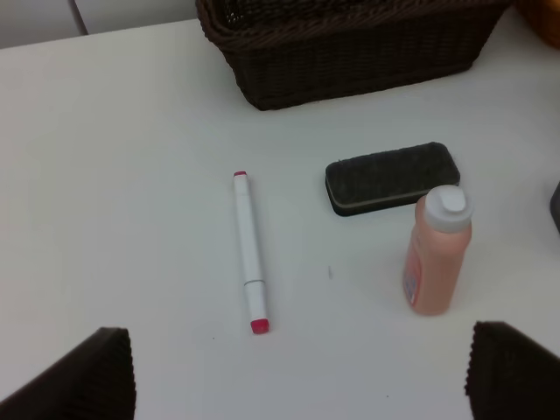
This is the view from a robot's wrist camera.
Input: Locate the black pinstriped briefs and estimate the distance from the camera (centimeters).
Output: Not in the image.
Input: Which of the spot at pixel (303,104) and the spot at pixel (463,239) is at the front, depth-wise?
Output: spot at pixel (463,239)
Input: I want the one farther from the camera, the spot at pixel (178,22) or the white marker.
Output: spot at pixel (178,22)
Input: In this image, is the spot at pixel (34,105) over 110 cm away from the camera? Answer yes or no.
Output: No.
